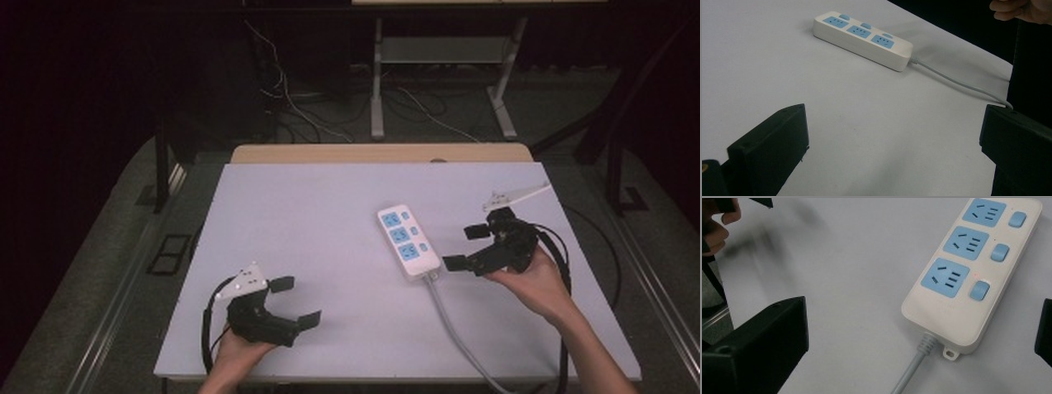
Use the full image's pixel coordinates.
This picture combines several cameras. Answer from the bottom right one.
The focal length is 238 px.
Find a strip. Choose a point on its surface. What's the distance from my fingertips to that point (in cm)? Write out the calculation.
Where the fingertips would meet: at (915, 299), depth ≈ 11.2 cm
Strip: at (975, 267), depth ≈ 21.0 cm
Ahead = object depth - fingertip depth = 21.0 - 11.2 = 9.8 cm
Right of the fingertips ≈ 6.1 cm
Down from the fingertips ≈ -2.3 cm
Straight-line distance = √(ahead² + right² + down²) = √(9.8² + 6.1² + (-2.3)²) = 11.8 cm
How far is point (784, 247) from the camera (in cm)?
34.7
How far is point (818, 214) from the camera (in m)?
0.364
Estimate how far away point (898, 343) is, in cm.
22.5
